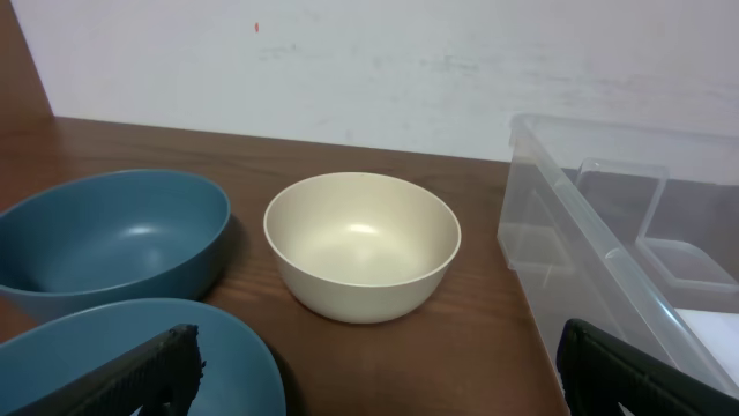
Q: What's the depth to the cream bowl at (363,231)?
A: The distance from the camera to the cream bowl is 39.0 centimetres.
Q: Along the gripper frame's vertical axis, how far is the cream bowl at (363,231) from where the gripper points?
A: The up/down offset of the cream bowl at (363,231) from the tool axis, in the tool frame, is 12.1 centimetres down.
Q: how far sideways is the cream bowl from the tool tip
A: Centering the tool tip on the cream bowl calls for a sideways translation of 0.9 centimetres left.
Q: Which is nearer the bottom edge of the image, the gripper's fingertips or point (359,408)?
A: Point (359,408) is nearer the bottom of the image than the gripper's fingertips.
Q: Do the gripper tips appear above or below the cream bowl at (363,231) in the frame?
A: The gripper tips appear below the cream bowl at (363,231) in the frame.
